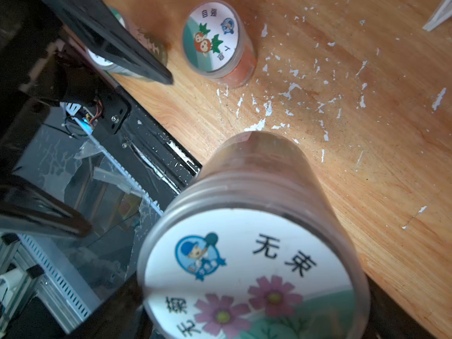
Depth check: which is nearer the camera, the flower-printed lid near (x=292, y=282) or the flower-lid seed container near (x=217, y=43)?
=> Going with the flower-printed lid.
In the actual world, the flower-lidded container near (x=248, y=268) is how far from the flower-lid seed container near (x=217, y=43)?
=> Roughly 24.2 centimetres.
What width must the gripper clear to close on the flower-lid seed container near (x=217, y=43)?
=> Around 8.1 centimetres across.
